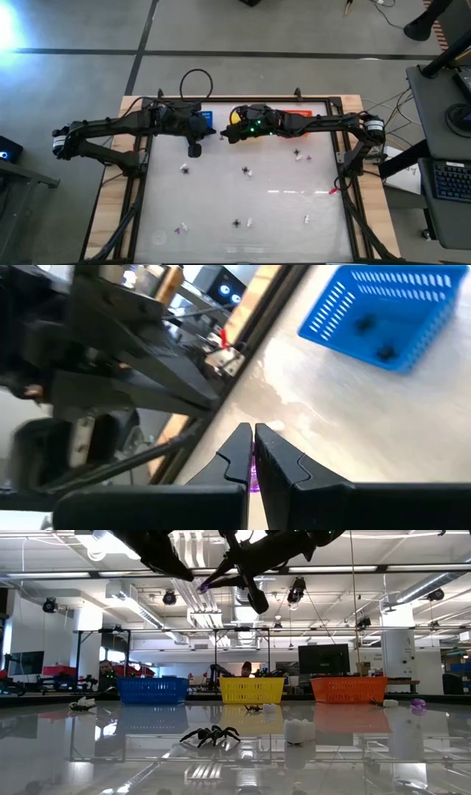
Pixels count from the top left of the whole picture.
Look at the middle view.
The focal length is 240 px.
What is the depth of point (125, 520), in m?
0.035
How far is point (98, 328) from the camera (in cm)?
11.0
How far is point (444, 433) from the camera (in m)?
0.233
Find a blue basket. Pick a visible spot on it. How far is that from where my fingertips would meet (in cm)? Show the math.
Where the fingertips would meet: at (257, 437), depth ≈ 10.9 cm
Blue basket: at (394, 313), depth ≈ 30.6 cm
Forward = object depth − fingertip depth = 30.6 − 10.9 = 19.7 cm
Right of the fingertips ≈ 19.7 cm
Down from the fingertips ≈ -12.6 cm
Straight-line distance = √(forward² + right² + down²) = √(19.7² + 19.7² + (-12.6)²) = 30.6 cm
